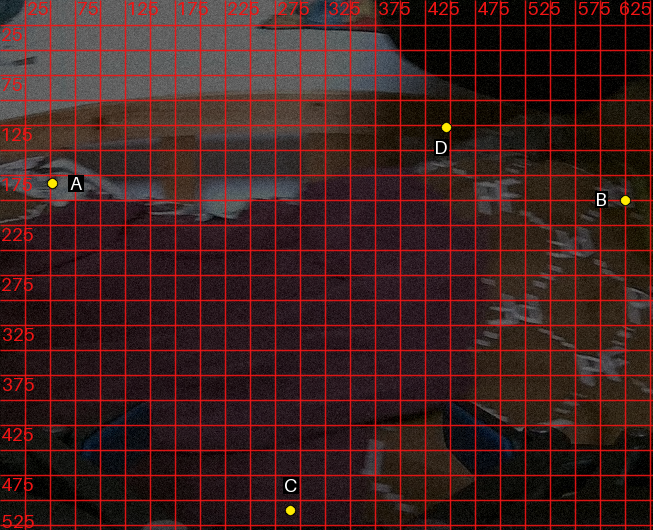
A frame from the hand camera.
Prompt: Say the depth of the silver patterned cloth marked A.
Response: Depth: 51.3 centimeters.

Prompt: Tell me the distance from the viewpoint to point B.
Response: I'd estimate 29.9 centimeters.

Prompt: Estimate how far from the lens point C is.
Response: Roughly 19.1 centimeters from the viewpoint.

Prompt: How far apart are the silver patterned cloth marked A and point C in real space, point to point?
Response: That's roughly 52.5 centimeters.

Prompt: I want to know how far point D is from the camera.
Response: Looks like 55.0 centimeters.

